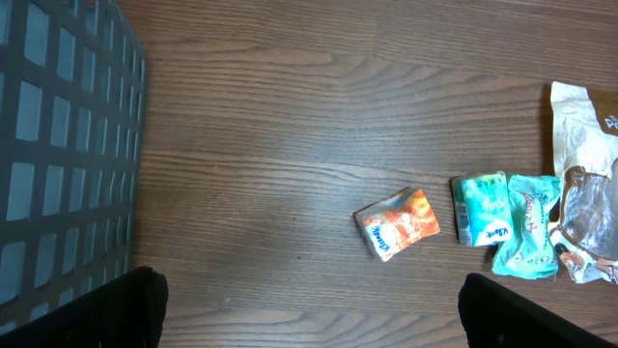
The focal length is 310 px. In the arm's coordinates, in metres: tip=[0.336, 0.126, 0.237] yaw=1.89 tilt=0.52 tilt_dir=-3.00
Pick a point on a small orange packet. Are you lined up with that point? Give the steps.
Small orange packet: pixel (398, 220)
Going straight down, the gripper lands at: (286, 218)
Error right in the image: about 0.112 m
Error up in the image: about 0.002 m
Image right, in the arm's axes = (cos(yaw), sin(yaw)) = (cos(1.89), sin(1.89)) = (-0.314, 0.949)
Image up, in the arm's axes = (-sin(yaw), cos(yaw)) = (-0.949, -0.314)
Move = error right * image right + error up * image up = 0.112 * (-0.314, 0.949) + 0.002 * (-0.949, -0.314) = (-0.037, 0.106) m
New position = tip + move = (0.336, 0.126) + (-0.037, 0.106) = (0.299, 0.232) m
Length of the move = sqrt((-0.037)^2 + 0.106^2) = 0.112 m
Lined up (within 0.02 m)? 0.112 >= 0.02, so no
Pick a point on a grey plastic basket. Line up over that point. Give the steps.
Grey plastic basket: pixel (73, 78)
Going straight down, the gripper lands at: (286, 218)
Error right in the image: about -0.125 m
Error up in the image: about 0.091 m
Image right, in the arm's axes = (cos(yaw), sin(yaw)) = (cos(1.89), sin(1.89)) = (-0.314, 0.949)
Image up, in the arm's axes = (-sin(yaw), cos(yaw)) = (-0.949, -0.314)
Move = error right * image right + error up * image up = -0.125 * (-0.314, 0.949) + 0.091 * (-0.949, -0.314) = (-0.047, -0.147) m
New position = tip + move = (0.336, 0.126) + (-0.047, -0.147) = (0.289, -0.021) m
Length of the move = sqrt((-0.047)^2 + (-0.147)^2) = 0.154 m
Lined up already (within 0.02 m)? 0.154 >= 0.02, so no
